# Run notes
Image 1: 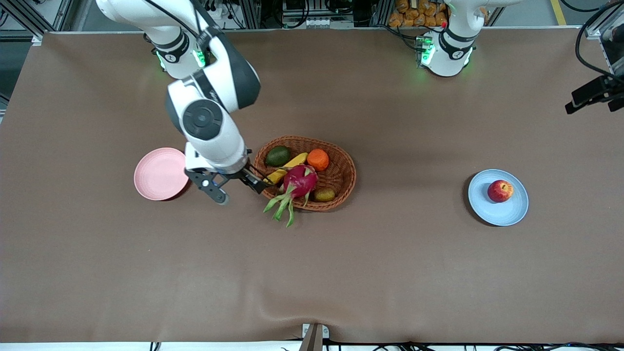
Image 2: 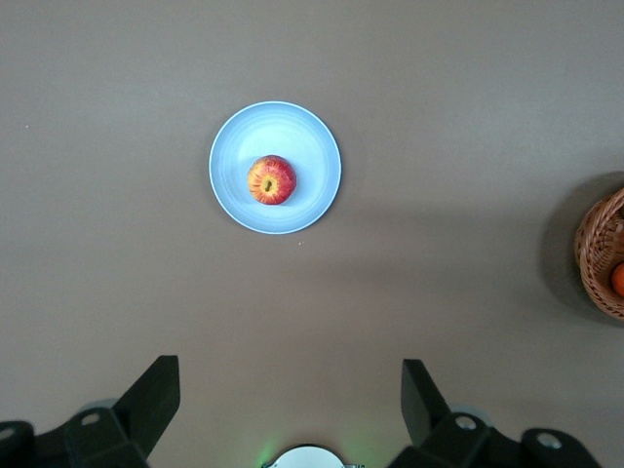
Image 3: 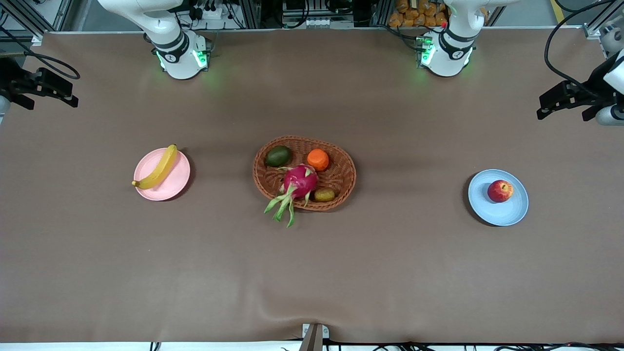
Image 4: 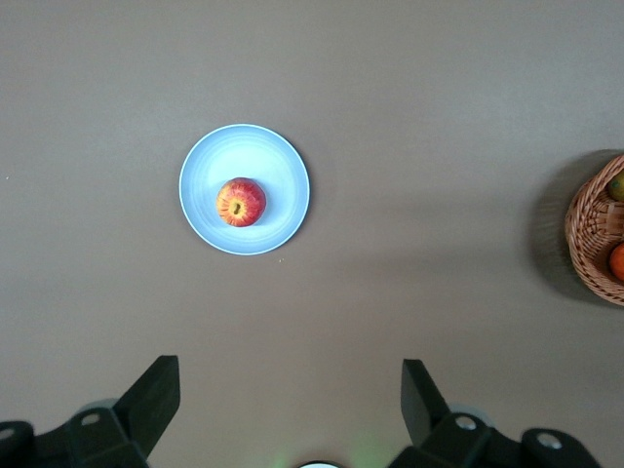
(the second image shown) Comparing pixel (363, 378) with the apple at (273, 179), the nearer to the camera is the apple at (273, 179).
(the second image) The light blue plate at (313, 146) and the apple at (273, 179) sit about 9.3 centimetres from each other.
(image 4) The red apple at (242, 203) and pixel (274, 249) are 11.0 centimetres apart.
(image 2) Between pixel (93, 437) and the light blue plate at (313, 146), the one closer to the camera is pixel (93, 437).
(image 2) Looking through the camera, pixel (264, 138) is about 58.1 centimetres away.
